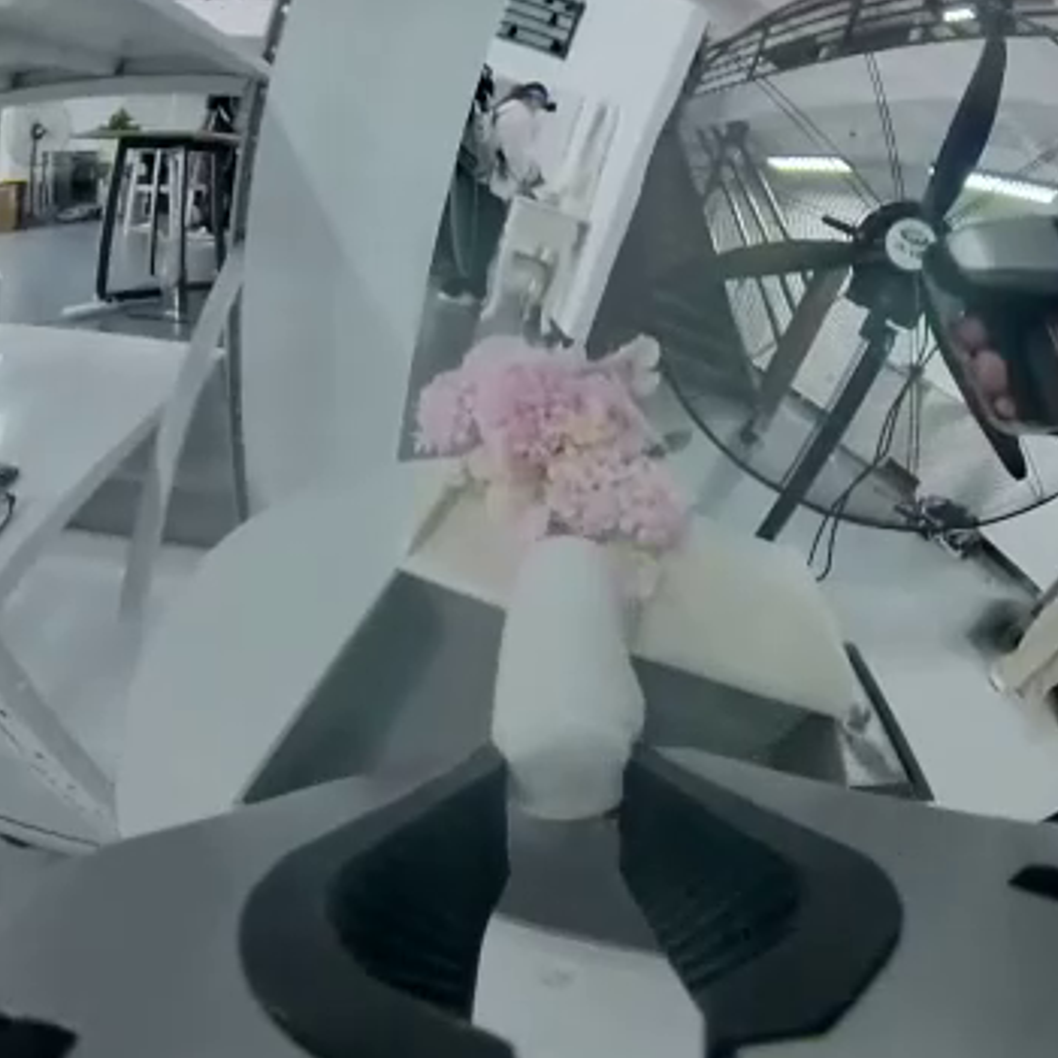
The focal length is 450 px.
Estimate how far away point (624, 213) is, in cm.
221.8
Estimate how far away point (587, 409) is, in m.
0.21
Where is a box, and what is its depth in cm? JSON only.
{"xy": [379, 684], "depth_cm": 20.8}
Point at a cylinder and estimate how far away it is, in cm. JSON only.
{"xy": [566, 651], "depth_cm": 11.2}
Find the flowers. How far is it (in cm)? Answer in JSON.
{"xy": [551, 436], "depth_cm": 21.1}
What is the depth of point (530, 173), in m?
2.33
